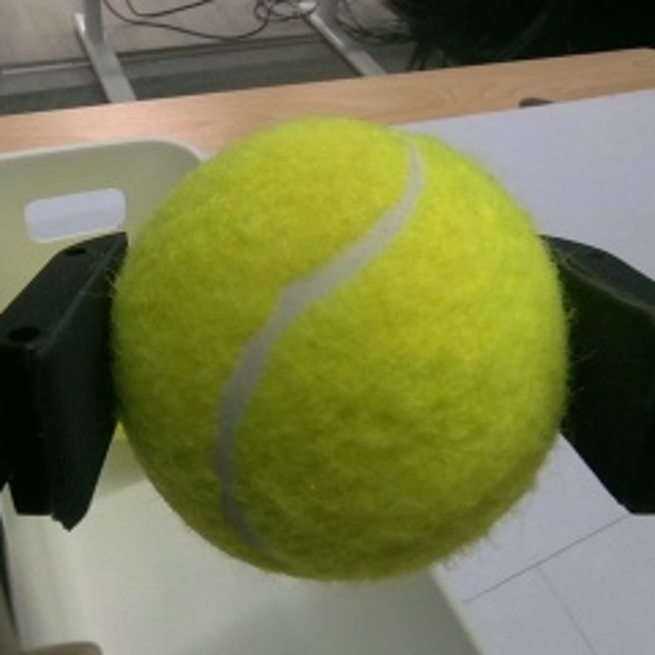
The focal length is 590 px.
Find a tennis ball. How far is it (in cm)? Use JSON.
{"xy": [339, 326], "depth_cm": 7.2}
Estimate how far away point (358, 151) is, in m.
0.081
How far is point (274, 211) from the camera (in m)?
0.076
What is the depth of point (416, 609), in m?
0.151
